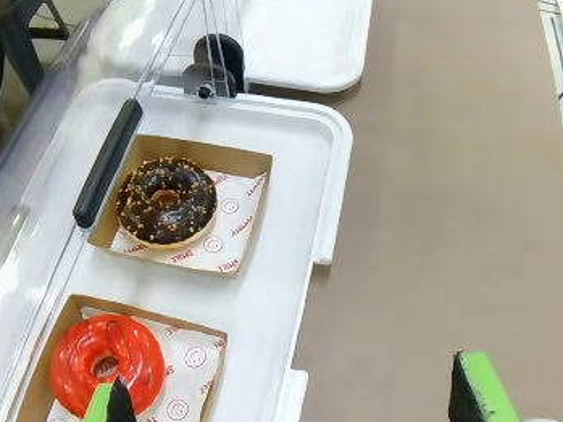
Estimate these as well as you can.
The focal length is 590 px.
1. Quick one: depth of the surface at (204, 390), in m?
0.449 meters
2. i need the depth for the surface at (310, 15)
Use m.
0.704 meters
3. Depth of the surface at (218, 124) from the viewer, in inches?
23.6 inches
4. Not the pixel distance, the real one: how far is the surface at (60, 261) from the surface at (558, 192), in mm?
489 millimeters
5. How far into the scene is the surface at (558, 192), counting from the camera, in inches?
22.4 inches
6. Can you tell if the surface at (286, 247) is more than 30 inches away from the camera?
nope
